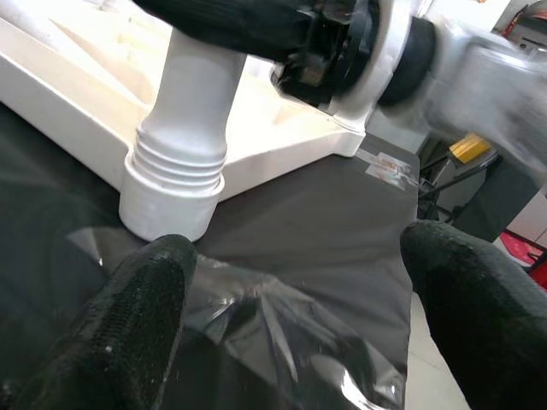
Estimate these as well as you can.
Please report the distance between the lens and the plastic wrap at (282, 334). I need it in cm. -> 18.7 cm
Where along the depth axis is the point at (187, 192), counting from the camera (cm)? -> 19.6 cm
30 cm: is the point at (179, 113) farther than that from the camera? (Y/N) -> N
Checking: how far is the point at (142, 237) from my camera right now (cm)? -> 20.7 cm
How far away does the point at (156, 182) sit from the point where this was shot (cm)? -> 18.9 cm
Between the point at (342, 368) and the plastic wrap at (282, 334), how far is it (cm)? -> 3.6 cm
